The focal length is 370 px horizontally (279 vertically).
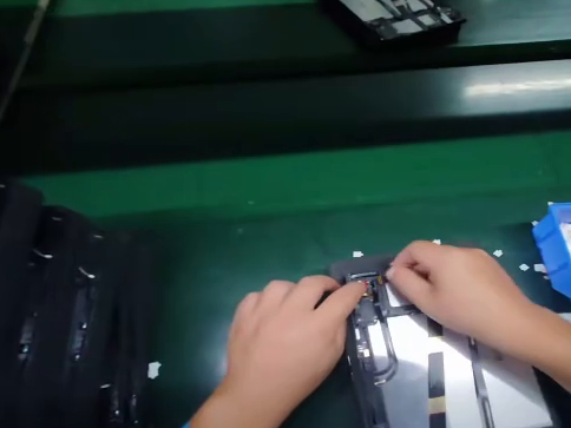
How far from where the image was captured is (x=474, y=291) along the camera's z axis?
0.792 feet

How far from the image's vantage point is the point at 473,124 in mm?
624

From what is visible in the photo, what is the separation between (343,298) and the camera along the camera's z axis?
0.298m

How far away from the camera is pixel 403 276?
0.981 feet

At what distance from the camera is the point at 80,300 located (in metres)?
0.341

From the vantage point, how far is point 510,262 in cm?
36.1

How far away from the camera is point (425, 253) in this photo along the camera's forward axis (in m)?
0.286
